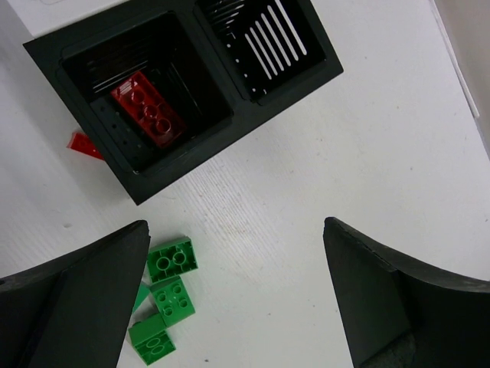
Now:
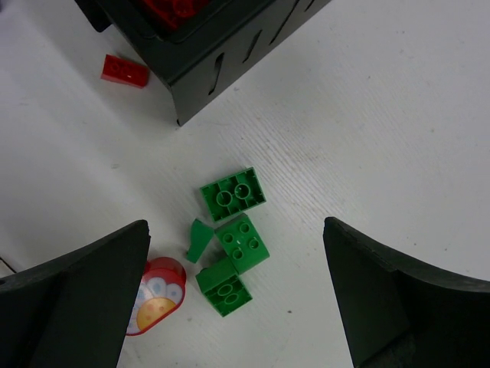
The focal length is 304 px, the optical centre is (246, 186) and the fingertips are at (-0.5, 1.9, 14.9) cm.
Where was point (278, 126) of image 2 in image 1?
[216, 204]
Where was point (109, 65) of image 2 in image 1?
[78, 141]
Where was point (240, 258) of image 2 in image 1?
[170, 315]
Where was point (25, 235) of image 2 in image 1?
out of view
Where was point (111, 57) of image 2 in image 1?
[80, 135]
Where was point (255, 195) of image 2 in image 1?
[189, 261]
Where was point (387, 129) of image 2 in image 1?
[301, 213]
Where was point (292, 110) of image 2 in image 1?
[229, 192]
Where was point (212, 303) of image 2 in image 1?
[140, 353]
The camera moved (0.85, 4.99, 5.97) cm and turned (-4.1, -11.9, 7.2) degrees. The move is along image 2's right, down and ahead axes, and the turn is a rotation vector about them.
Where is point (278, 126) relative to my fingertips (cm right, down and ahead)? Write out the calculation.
Same point in image 1: (216, 204)
Lens distortion: small
Without the rotation = (216, 204) rotated by (4.1, 11.9, -7.2) degrees = (280, 182)
Parallax in y = 182 - 126 = 56 px
Pixels from centre = 182 - 186 = -4 px
Depth = (focal length * move down - pixels from centre * move ahead) / parallax = (304 * 4.99 - (-4) * 5.97) / 56 = (1516.96 - (-23.88)) / 56 = 1540.84 / 56 = 27.5 cm
Right of the camera = (x - centre x) * depth / focal length = (278 - 246) * 27.5 / 304 = 2.9 cm
Down from the camera = (y - centre y) * depth / focal length = (126 - 186) * 27.5 / 304 = -5.4 cm
From the fingertips = (right, down, depth) - fingertips = (2.9, -5.4, 27.5) - (-0.5, 1.9, 14.9) = (3.4, -7.3, 12.6) cm
Between the fingers? no
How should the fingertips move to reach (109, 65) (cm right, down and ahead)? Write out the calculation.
Same point in image 1: (78, 141)
Lens distortion: small
Without the rotation = (78, 141) rotated by (4.1, 11.9, -7.2) degrees = (146, 140)
Parallax in y = 140 - 65 = 75 px
Pixels from centre = 140 - 186 = -46 px
Depth = (focal length * move down - pixels from centre * move ahead) / parallax = (304 * 4.99 - (-46) * 5.97) / 75 = (1516.96 - (-274.62)) / 75 = 1791.58 / 75 = 23.9 cm
Right of the camera = (x - centre x) * depth / focal length = (109 - 246) * 23.9 / 304 = -10.8 cm
Down from the camera = (y - centre y) * depth / focal length = (65 - 186) * 23.9 / 304 = -9.5 cm
From the fingertips = (right, down, depth) - fingertips = (-10.8, -9.5, 23.9) - (-0.5, 1.9, 14.9) = (-10.3, -11.4, 9.0) cm
Between the fingers? no
